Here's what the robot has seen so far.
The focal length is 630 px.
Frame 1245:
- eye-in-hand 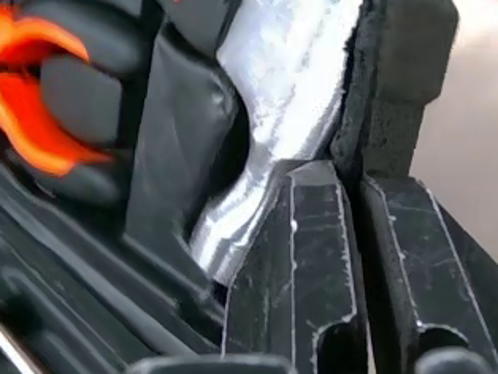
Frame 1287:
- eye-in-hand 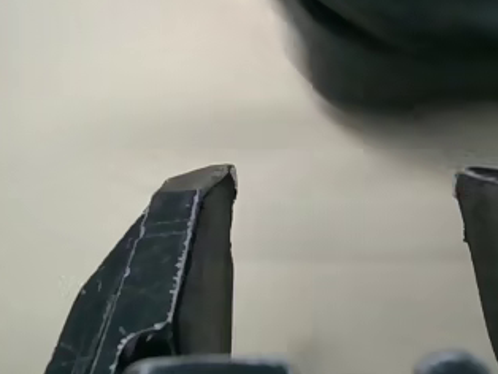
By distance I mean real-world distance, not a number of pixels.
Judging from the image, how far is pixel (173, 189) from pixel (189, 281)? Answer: ~17 millimetres.
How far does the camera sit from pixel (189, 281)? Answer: ~69 millimetres.
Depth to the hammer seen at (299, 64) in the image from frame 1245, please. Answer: ~111 millimetres.
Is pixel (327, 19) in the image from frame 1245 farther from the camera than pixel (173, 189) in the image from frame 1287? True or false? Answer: True.
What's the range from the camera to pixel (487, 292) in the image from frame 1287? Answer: ~94 millimetres.
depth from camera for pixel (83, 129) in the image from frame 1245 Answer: ~173 millimetres.
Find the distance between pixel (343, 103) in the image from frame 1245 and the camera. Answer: ~106 millimetres.
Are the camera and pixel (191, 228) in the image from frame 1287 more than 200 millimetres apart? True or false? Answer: False.
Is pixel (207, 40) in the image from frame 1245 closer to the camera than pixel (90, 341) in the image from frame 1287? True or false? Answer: False.
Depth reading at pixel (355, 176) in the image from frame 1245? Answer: ~105 millimetres.
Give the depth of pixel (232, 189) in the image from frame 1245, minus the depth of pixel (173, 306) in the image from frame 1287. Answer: 64 millimetres.
